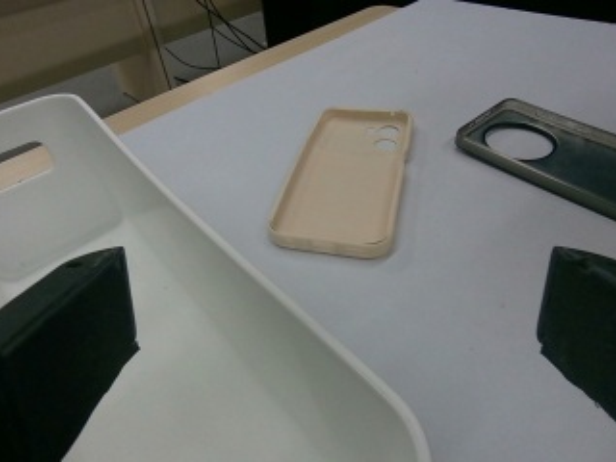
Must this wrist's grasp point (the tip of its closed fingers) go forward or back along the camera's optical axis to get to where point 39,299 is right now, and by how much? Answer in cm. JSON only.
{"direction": "back", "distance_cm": 4.6}

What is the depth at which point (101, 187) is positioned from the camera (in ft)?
0.910

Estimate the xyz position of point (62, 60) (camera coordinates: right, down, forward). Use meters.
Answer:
(-0.839, -0.582, 1.403)

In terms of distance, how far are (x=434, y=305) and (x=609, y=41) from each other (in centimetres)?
42.2

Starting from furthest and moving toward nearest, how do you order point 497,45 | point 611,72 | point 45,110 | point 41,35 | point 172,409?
1. point 41,35
2. point 497,45
3. point 611,72
4. point 45,110
5. point 172,409

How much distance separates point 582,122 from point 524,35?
0.640 ft

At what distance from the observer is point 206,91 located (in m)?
0.504

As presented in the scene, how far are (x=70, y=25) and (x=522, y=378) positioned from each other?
1654mm

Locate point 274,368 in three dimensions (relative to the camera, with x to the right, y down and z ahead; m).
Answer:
(-0.014, 0.057, 0.173)

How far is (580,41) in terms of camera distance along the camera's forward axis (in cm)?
46.2

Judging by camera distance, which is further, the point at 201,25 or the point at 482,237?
the point at 201,25

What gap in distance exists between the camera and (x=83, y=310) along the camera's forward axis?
7.2 cm

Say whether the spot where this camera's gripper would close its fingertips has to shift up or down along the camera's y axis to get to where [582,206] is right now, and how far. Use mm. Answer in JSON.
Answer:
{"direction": "up", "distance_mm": 23}

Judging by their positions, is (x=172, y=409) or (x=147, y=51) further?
(x=147, y=51)

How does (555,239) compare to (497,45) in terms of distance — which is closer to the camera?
(555,239)

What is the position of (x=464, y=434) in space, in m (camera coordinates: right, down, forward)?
(0.067, 0.087, 0.179)

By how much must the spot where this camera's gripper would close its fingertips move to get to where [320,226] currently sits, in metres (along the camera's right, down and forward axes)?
(0.000, -0.011, 0.168)

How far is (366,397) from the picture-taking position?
0.109 m

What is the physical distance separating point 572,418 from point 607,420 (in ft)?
0.046

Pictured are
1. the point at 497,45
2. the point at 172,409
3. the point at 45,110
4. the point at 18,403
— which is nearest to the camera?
the point at 18,403

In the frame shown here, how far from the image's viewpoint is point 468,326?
0.218 m

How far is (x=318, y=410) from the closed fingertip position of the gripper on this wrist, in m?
0.075

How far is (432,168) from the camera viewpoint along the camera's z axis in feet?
1.055

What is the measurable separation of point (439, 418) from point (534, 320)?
0.077m

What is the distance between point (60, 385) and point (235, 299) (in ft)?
0.319

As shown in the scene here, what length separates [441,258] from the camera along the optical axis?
254mm

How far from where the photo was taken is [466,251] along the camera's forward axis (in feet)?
0.842
